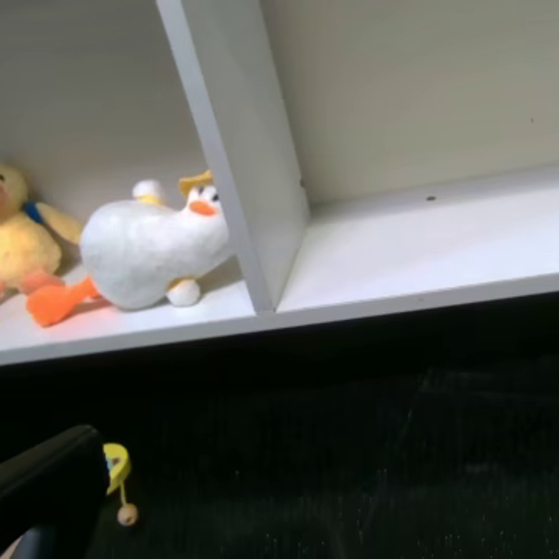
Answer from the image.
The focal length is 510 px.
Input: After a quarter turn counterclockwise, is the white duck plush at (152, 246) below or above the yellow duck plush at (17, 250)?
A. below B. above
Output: B
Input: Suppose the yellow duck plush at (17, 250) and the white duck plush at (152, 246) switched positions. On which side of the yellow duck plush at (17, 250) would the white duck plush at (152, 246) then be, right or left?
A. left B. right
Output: A
